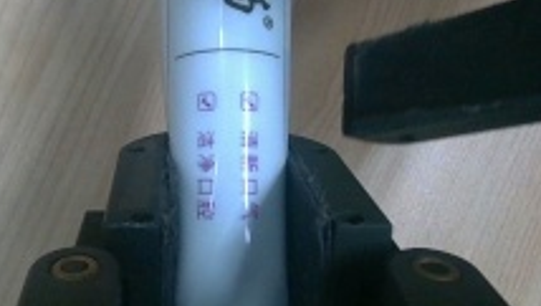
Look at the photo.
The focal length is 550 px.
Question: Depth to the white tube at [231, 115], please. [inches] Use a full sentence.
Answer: The distance between the lens and the white tube at [231, 115] is 2.9 inches.

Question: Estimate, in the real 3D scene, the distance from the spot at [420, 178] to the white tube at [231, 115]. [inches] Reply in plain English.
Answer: Straight-line distance, the spot at [420, 178] to the white tube at [231, 115]: 5.1 inches.

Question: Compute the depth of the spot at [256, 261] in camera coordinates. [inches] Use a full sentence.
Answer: The image puts the spot at [256, 261] at a depth of 3.0 inches.

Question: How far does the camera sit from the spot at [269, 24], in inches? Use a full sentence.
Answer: In camera coordinates, the spot at [269, 24] has a depth of 3.1 inches.

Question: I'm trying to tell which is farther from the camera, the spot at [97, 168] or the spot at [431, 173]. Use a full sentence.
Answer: Comparing how far the spot at [97, 168] and the spot at [431, 173] are from the camera, the farther is the spot at [431, 173].

